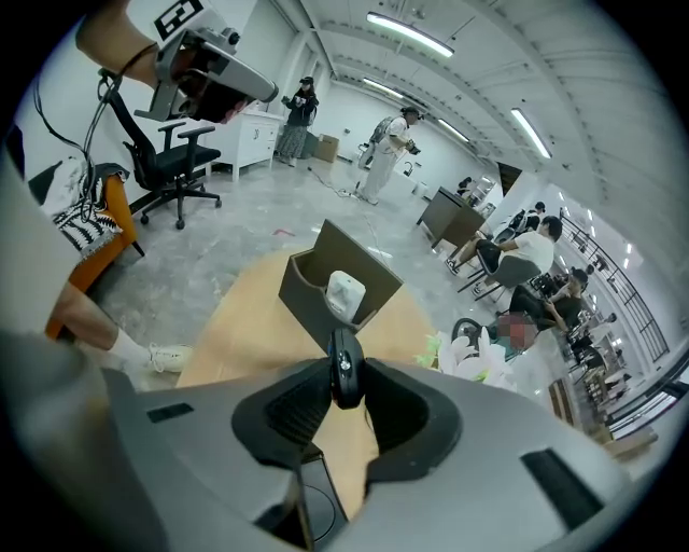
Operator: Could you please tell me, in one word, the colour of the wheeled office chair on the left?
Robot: Black
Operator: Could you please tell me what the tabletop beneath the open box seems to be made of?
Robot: It seems to be made of light-coloured wood.
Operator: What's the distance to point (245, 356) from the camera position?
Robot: 22.0 cm
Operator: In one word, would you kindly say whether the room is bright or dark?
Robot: Bright
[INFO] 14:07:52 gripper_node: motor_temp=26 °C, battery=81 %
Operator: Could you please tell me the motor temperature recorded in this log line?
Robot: 26 °C
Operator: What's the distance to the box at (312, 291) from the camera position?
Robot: 24.8 cm
